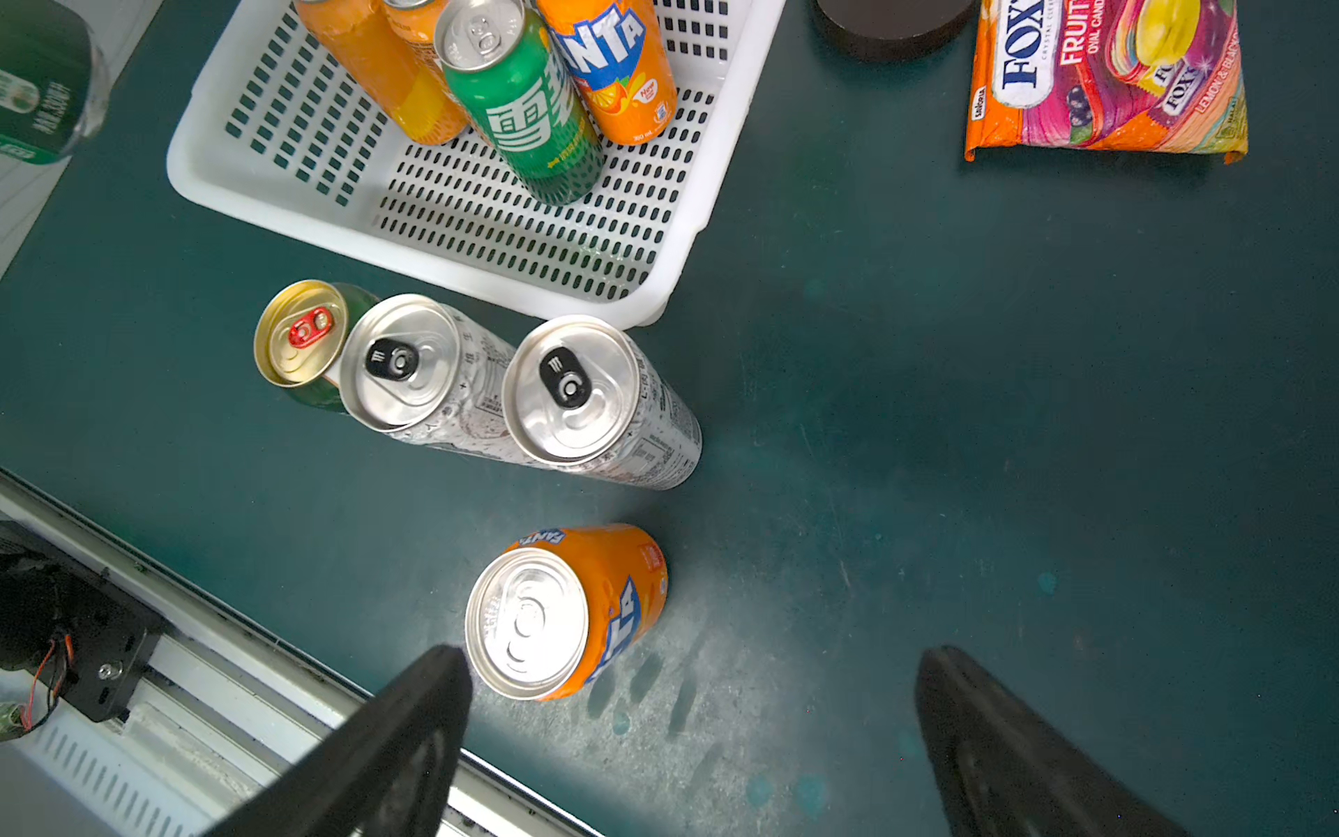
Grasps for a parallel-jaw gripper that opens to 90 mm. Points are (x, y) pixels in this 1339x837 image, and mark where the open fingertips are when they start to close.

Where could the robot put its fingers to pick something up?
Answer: [[559, 702], [566, 513]]

